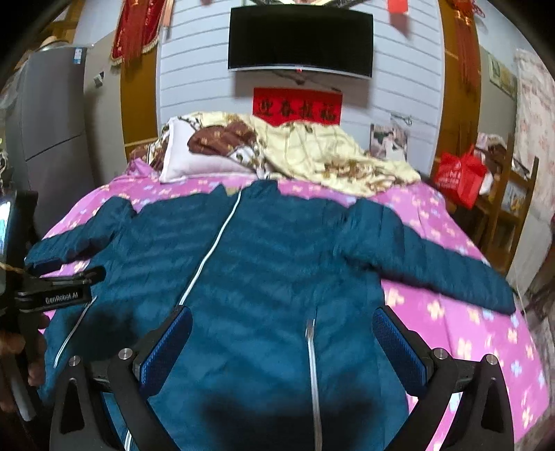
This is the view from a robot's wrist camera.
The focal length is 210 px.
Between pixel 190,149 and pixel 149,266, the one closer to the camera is pixel 149,266.
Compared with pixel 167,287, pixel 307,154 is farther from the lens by 26 in.
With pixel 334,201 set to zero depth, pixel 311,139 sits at 18 in.
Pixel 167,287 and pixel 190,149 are 26 in apart.
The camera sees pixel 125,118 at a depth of 40 in.
